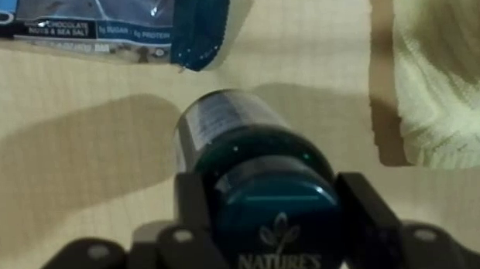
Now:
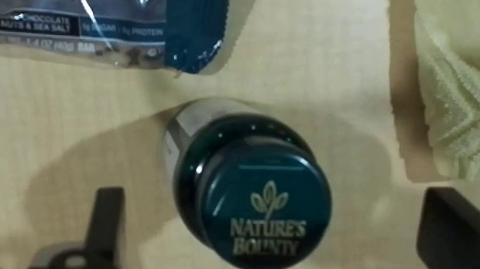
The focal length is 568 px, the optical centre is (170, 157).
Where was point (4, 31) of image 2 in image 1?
[31, 36]
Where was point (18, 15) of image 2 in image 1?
[44, 22]
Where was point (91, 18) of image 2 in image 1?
[106, 22]
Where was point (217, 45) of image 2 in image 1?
[217, 47]
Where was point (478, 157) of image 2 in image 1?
[440, 149]
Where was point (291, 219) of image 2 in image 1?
moved
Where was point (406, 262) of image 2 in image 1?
hidden
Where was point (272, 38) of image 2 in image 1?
[266, 38]
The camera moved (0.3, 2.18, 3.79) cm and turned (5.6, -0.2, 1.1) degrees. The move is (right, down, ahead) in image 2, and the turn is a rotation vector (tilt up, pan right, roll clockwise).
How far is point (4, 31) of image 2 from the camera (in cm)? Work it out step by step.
In image 1: (31, 36)
Lens distortion: small
Corrected for the turn = (31, 36) rotated by (-5.6, 0.2, -1.1) degrees = (34, 96)
Disparity in y = 96 - 31 = 65 px
Pixels from centre = 96 - 157 = -61 px
Depth = (focal length * move down - pixels from centre * move ahead) / disparity = (568 * 2.18 - (-61) * 3.79) / 65 = (1238.24 - (-231.19)) / 65 = 1469.43 / 65 = 22.6 cm
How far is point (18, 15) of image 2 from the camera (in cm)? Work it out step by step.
In image 1: (44, 22)
Lens distortion: small
Corrected for the turn = (44, 22) rotated by (-5.6, 0.2, -1.1) degrees = (46, 82)
Disparity in y = 82 - 15 = 67 px
Pixels from centre = 82 - 157 = -75 px
Depth = (focal length * move down - pixels from centre * move ahead) / disparity = (568 * 2.18 - (-75) * 3.79) / 67 = (1238.24 - (-284.25)) / 67 = 1522.49 / 67 = 22.7 cm
